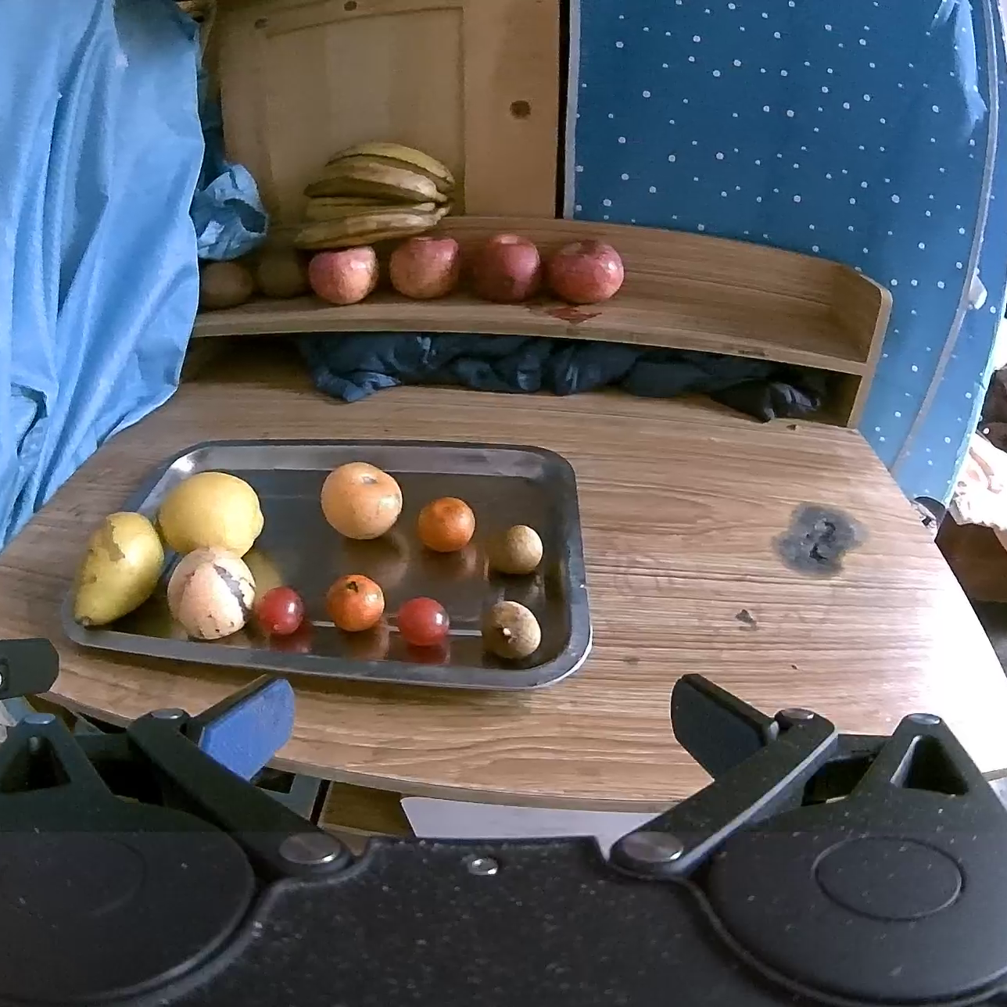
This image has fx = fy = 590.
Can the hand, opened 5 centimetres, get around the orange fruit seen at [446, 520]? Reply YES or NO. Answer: YES.
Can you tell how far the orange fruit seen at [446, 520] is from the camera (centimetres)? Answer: About 32.7 centimetres.
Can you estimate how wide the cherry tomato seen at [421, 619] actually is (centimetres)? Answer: About 2.5 centimetres.
